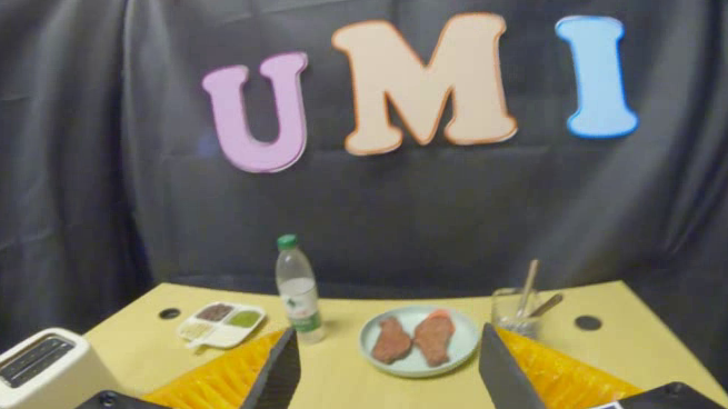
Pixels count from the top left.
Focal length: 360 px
**Tell me how far into the scene the pale plate at (464,348) sits, measured from the camera. Round it. Spell it out.**
Fifty-four centimetres.

**Tell me how far into the scene the spot at (286,123) sits, measured from the camera. Round it. Spell it out.**
Seventy-eight centimetres.

**Tell me how far into the scene the small compartment tray at (221,326) sits, measured from the camera. Round it. Spell it out.**
Sixty-three centimetres.

**Tell me how far into the scene the spot at (309,258) sits, measured from the camera. Round it. Spell it out.**
Eighty-seven centimetres.

**Tell me how far into the scene the spot at (303,153) sits, measured from the camera. Round it. Spell it out.**
Seventy-nine centimetres.

**Tell me how far into the scene the spot at (160,28) sits, measured from the camera. Round it. Spell it out.**
Seventy-eight centimetres.

**Quick one: depth of the spot at (645,70)? Round it. Spell it out.**
Fifty-seven centimetres.

